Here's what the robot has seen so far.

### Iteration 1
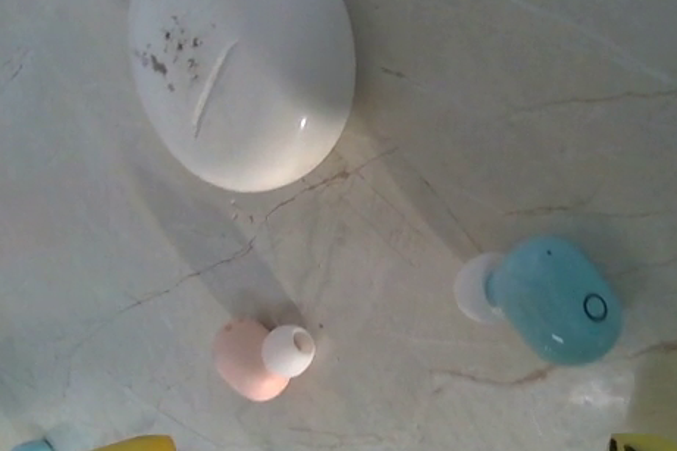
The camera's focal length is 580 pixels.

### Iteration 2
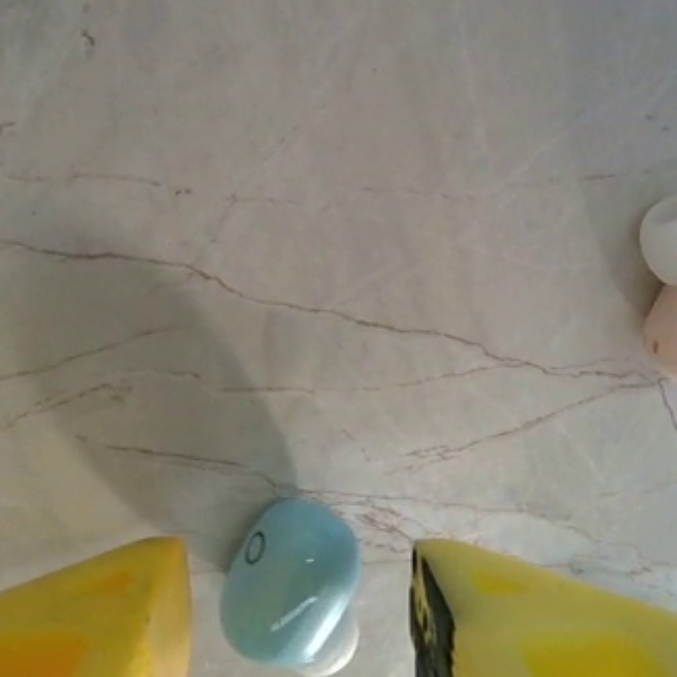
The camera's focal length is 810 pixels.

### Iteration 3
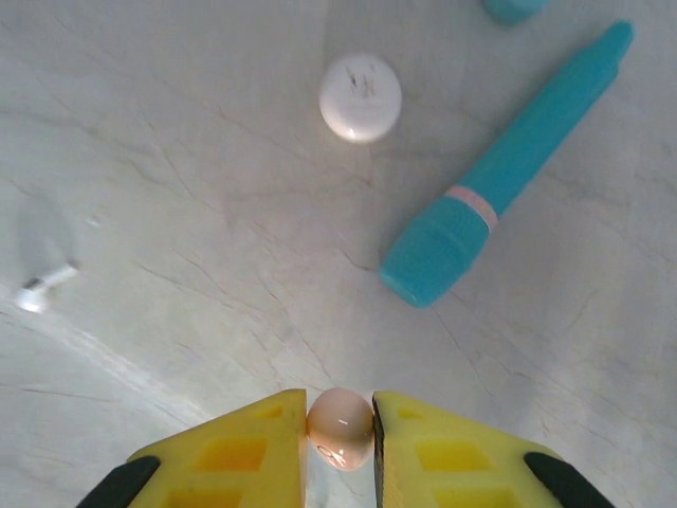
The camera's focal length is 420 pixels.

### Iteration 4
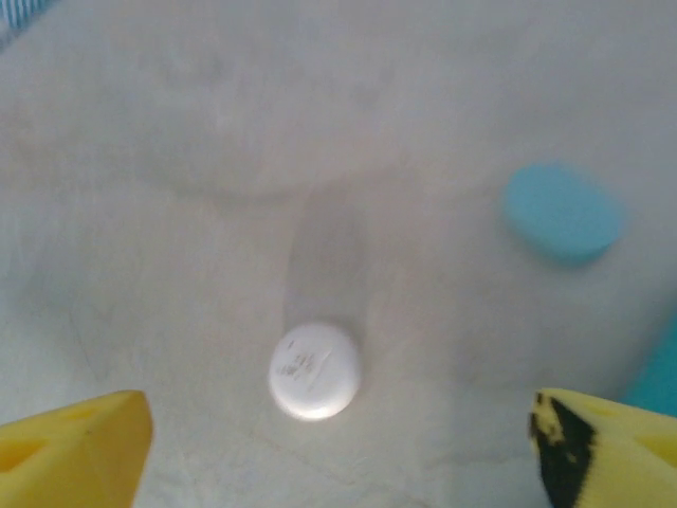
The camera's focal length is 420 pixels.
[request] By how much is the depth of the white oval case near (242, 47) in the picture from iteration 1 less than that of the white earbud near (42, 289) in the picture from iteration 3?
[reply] 132 millimetres
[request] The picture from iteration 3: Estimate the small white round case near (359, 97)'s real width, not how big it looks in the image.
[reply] ~49 millimetres
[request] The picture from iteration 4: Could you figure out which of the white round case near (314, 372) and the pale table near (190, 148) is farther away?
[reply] the pale table
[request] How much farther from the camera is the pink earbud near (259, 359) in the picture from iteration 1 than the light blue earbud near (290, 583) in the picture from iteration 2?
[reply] 39 millimetres
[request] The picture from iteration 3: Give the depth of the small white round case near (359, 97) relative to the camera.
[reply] ~236 millimetres
